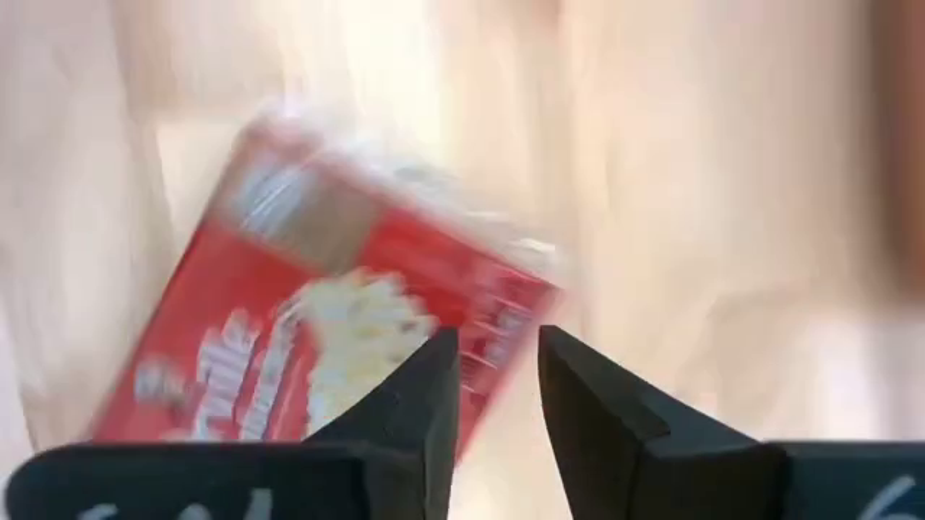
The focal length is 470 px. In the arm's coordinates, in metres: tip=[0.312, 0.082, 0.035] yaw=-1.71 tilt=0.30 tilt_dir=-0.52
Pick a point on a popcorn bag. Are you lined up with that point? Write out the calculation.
Popcorn bag: pixel (338, 260)
Where the gripper would land: (475, 307)
Offset right in the picture ≈ -0.044 m
Offset up in the picture ≈ 0.016 m
Picture right, in the arm's axes = (cos(yaw), sin(yaw)) = (cos(-1.71), sin(-1.71)) = (-0.139, -0.990)
Picture up, in the arm's axes = (-sin(yaw), cos(yaw)) = (0.990, -0.139)
Move = offset right · picture right + offset up · picture up = -0.044 · (-0.139, -0.990) + 0.016 · (0.990, -0.139) = (0.022, 0.041) m
Target = tip + move = (0.312, 0.082) + (0.022, 0.041) = (0.334, 0.123) m
Length of the move = √(0.022² + 0.041²) = 0.047 m
Lined up (within 0.02 m)? 0.047 ≥ 0.02, so no
